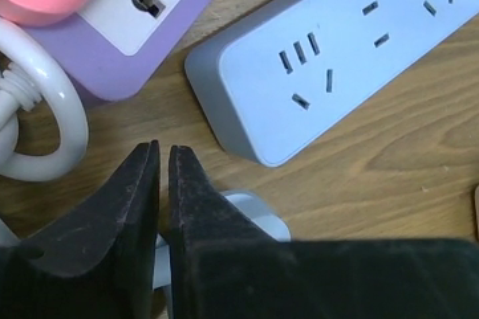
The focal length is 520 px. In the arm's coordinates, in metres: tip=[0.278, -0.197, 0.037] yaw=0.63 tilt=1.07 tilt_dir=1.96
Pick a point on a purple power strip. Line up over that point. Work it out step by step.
Purple power strip: pixel (106, 76)
Where the gripper would land: (135, 155)
Error right in the picture ≈ -0.020 m
Error up in the picture ≈ 0.021 m
Picture right, in the arm's axes = (cos(yaw), sin(yaw)) = (cos(0.63), sin(0.63)) = (0.808, 0.589)
Picture up, in the arm's axes = (-sin(yaw), cos(yaw)) = (-0.589, 0.808)
Move = error right · picture right + error up · picture up = -0.020 · (0.808, 0.589) + 0.021 · (-0.589, 0.808) = (-0.029, 0.005) m
New position = tip + move = (0.278, -0.197) + (-0.029, 0.005) = (0.249, -0.192) m
Distance to move = √((-0.029)² + 0.005²) = 0.029 m
Lined up to begin with (within 0.02 m)? 0.029 ≥ 0.02, so no
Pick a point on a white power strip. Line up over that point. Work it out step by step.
White power strip: pixel (277, 77)
Where the gripper would land: (135, 155)
Error right in the picture ≈ 0.036 m
Error up in the picture ≈ 0.024 m
Picture right, in the arm's axes = (cos(yaw), sin(yaw)) = (cos(0.63), sin(0.63)) = (0.808, 0.589)
Picture up, in the arm's axes = (-sin(yaw), cos(yaw)) = (-0.589, 0.808)
Move = error right · picture right + error up · picture up = 0.036 · (0.808, 0.589) + 0.024 · (-0.589, 0.808) = (0.015, 0.041) m
New position = tip + move = (0.278, -0.197) + (0.015, 0.041) = (0.293, -0.156) m
Distance to move = √(0.015² + 0.041²) = 0.044 m
Lined up to begin with (within 0.02 m)? 0.044 ≥ 0.02, so no
